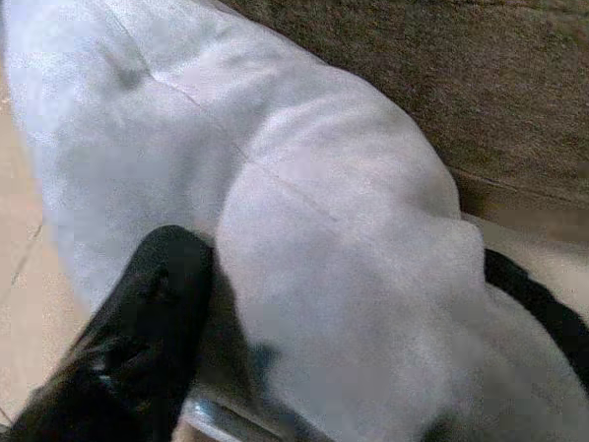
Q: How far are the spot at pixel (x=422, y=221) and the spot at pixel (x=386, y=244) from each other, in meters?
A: Roughly 0.012 m.
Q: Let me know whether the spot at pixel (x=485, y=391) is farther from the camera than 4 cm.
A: Yes
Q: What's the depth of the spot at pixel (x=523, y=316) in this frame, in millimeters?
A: The spot at pixel (x=523, y=316) sits about 74 mm away.
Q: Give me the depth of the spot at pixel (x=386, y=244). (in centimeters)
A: About 7.4 cm.
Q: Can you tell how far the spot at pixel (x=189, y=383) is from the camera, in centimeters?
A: Roughly 7.2 cm.
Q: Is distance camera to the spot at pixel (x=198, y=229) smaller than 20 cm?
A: Yes
